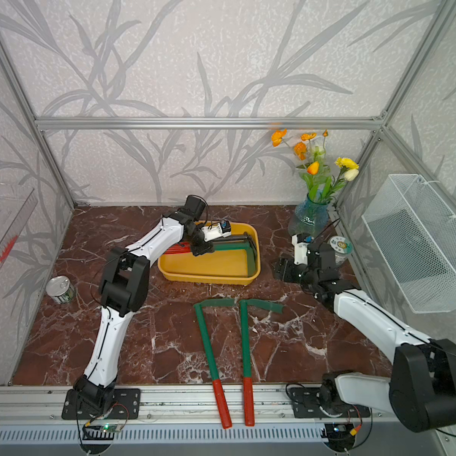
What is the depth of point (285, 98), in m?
0.924
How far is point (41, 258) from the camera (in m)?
1.040
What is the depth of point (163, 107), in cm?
94.3
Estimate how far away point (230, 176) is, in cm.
117.3
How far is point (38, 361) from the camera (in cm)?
82.6
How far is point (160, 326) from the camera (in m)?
0.895
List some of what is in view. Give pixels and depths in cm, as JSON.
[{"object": "white wire mesh basket", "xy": [445, 272], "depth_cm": 61.0}, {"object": "tin can", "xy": [59, 288], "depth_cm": 91.9}, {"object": "artificial flower bouquet", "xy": [322, 183], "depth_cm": 96.5}]
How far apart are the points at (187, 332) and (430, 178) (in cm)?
83.4
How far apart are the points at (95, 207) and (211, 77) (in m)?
0.718
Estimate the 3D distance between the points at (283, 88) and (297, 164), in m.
0.316
